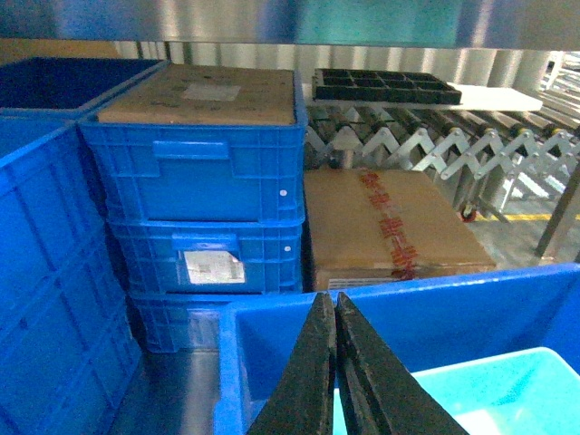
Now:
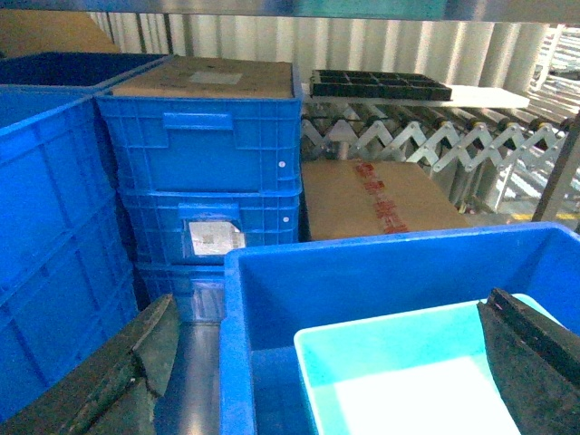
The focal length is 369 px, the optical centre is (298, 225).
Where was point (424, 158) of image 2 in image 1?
[431, 165]
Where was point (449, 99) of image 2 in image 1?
[458, 103]
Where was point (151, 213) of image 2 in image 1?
[143, 243]
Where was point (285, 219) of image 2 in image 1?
[287, 249]
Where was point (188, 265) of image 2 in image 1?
[183, 293]
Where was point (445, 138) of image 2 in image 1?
[454, 145]
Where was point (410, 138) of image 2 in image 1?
[418, 145]
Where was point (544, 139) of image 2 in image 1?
[557, 145]
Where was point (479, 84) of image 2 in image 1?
[489, 82]
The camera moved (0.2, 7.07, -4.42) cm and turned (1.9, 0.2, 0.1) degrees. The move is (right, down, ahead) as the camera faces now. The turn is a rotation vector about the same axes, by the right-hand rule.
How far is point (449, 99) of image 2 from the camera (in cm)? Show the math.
Match in image 1: (458, 103)
Lens distortion: small
With the camera's turn undone = (458, 103) rotated by (-1.9, -0.2, -0.1) degrees = (455, 116)
Shift in y = 116 - 99 = 17 px
Pixels from centre = 116 - 225 = -109 px
Depth = (focal length * move down - pixels from centre * move ahead) / shift = (369 * 7.07 - (-109) * (-4.42)) / 17 = (2608.83 - 481.78) / 17 = 2127.05 / 17 = 125.1 cm
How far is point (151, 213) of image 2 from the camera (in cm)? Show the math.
Match in image 1: (143, 243)
Lens distortion: small
With the camera's turn undone = (143, 243) rotated by (-1.9, -0.2, -0.1) degrees = (141, 256)
Shift in y = 256 - 213 = 43 px
Pixels from centre = 256 - 225 = 31 px
Depth = (focal length * move down - pixels from centre * move ahead) / shift = (369 * 7.07 - 31 * (-4.42)) / 43 = (2608.83 - (-137.02)) / 43 = 2745.85 / 43 = 63.9 cm
